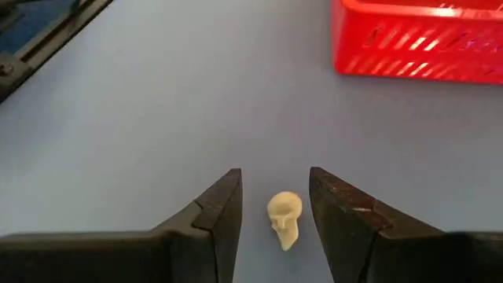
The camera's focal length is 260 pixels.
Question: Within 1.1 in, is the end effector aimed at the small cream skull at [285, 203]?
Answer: yes

